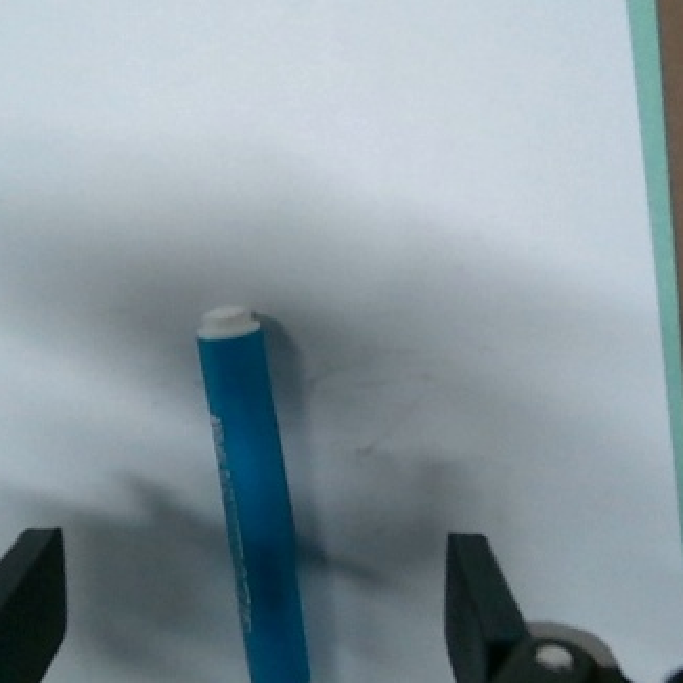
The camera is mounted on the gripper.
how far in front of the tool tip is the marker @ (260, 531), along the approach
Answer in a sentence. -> Only counting the approach direction, the marker @ (260, 531) is forward of the fingertip plane by 3.1cm.
